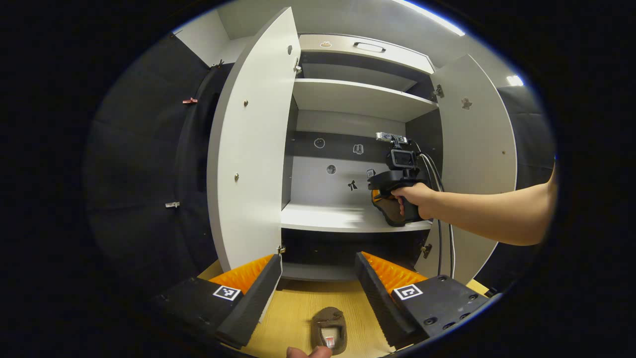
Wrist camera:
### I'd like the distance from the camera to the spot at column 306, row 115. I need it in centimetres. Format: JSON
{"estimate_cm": 64.1}

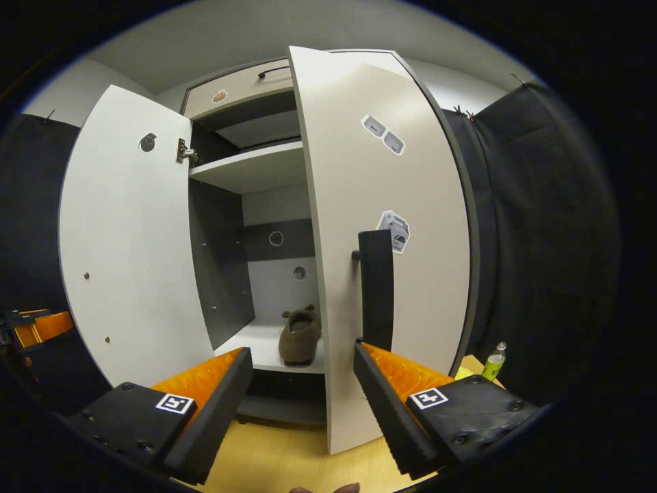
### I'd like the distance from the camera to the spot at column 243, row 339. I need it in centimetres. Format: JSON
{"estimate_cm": 46.6}

